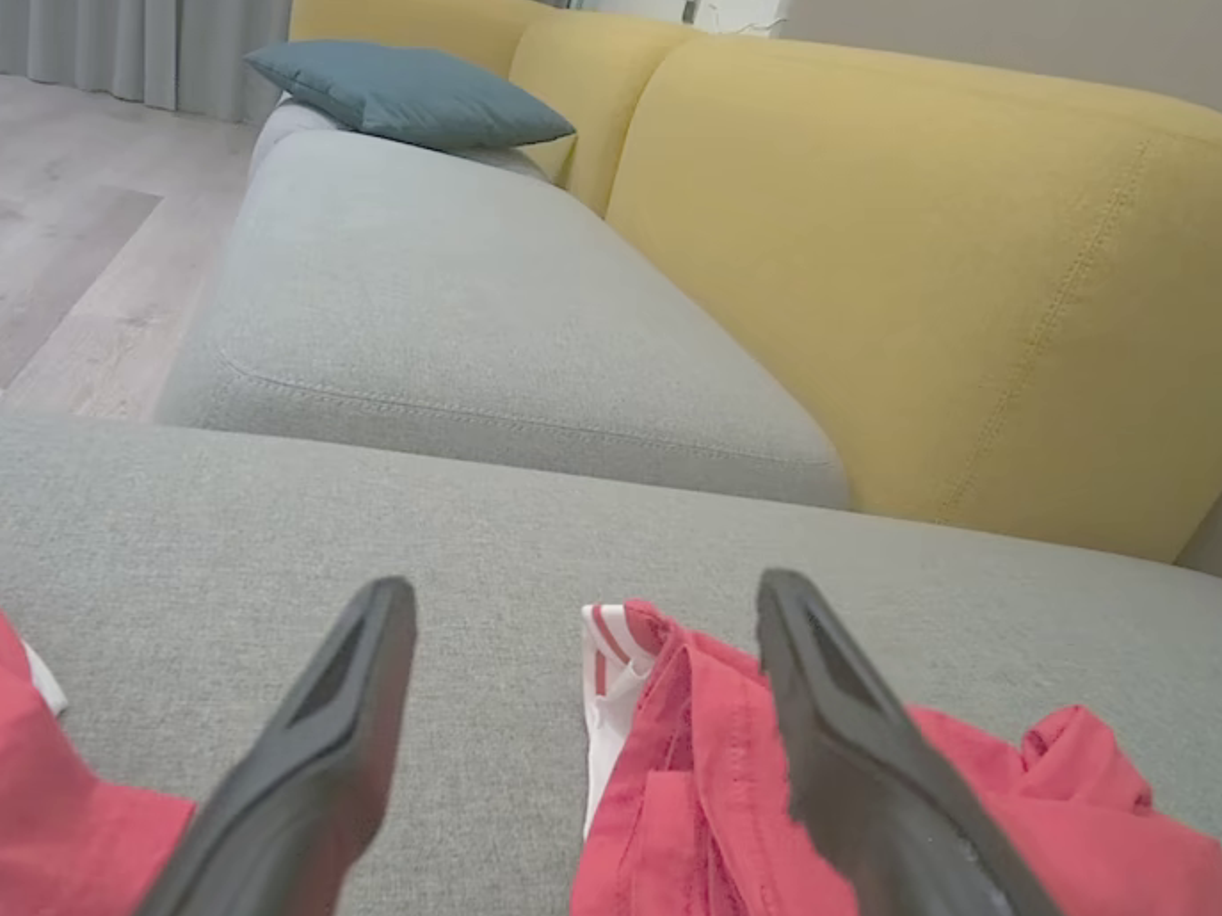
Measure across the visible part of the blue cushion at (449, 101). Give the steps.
Real span ≈ 66.3 cm
Endpoints: (248, 57), (571, 129)
Span in pixels = √((571 - 248)² + (129 - 57)²) = 331 px
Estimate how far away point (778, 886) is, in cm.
20.8
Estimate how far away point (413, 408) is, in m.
0.617
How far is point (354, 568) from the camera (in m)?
0.340
